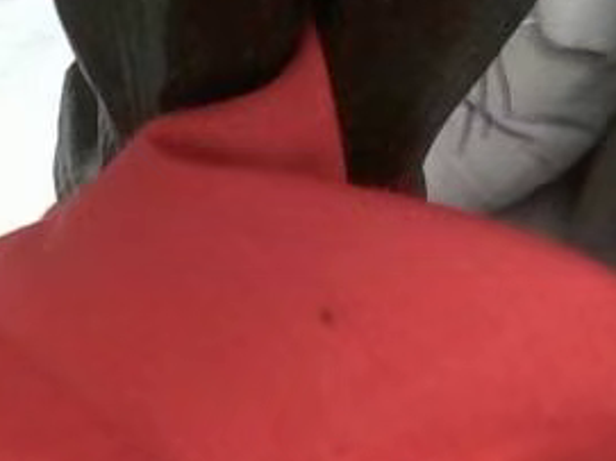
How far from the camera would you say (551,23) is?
1.960ft

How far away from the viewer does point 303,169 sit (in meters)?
0.063

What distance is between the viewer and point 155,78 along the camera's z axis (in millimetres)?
61

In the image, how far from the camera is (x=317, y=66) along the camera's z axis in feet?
0.204

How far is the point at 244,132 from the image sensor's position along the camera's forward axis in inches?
2.42

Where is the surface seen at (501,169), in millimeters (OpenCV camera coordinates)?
(131, -42, 647)

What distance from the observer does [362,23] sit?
6.1cm

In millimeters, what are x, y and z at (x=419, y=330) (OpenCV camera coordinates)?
(7, 7, 59)

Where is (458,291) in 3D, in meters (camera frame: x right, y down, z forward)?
(0.009, 0.004, 0.059)

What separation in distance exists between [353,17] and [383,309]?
0.019 meters

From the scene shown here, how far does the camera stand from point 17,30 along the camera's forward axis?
0.653 meters

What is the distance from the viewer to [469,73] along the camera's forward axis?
6.8 centimetres

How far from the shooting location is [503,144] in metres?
0.636
